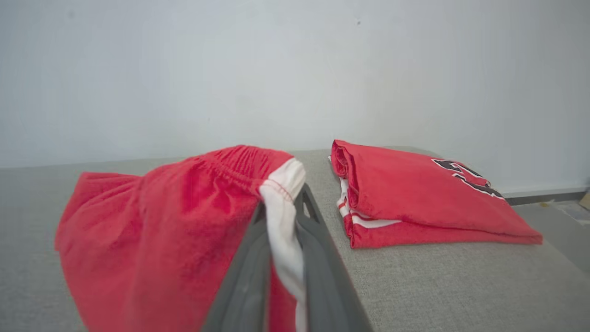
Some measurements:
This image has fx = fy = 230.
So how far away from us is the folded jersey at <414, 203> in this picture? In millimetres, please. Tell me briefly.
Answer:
It's about 236 millimetres away.
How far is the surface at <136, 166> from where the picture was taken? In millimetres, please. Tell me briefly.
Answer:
374 millimetres or so.
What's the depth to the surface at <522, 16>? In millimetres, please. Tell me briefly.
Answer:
Roughly 457 millimetres from the viewpoint.
